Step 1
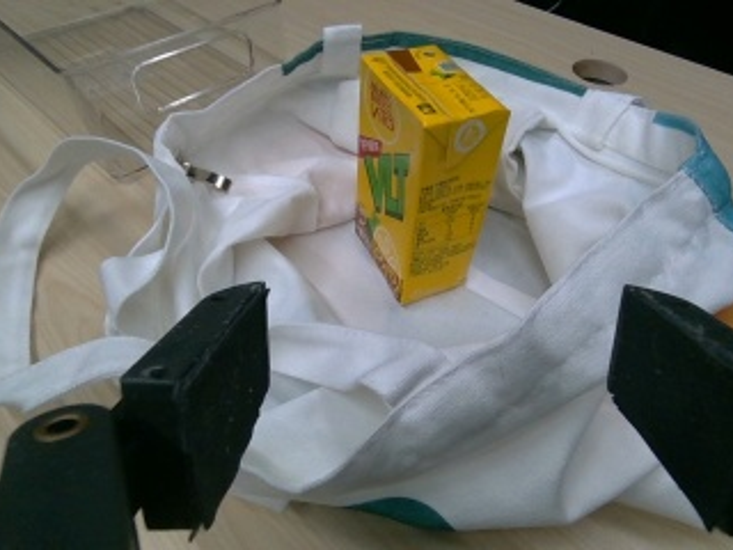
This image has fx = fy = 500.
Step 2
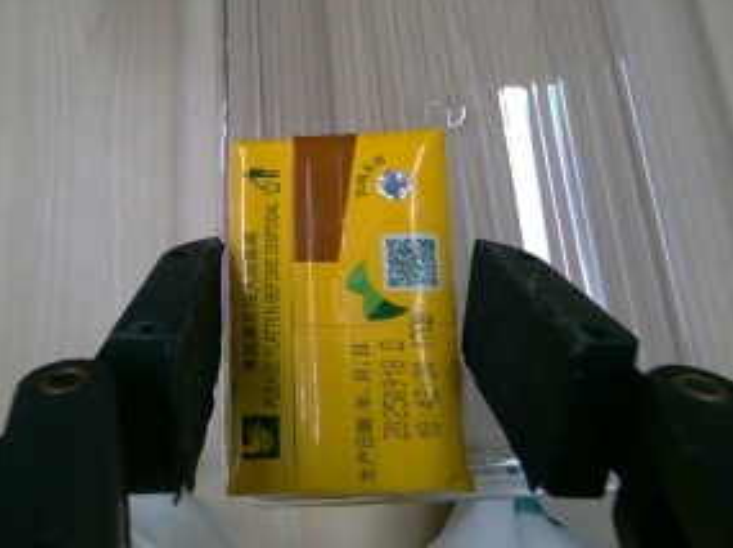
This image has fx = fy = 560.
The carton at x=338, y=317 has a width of 3.3 centimetres.
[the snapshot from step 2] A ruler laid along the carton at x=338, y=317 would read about 5.3 centimetres.
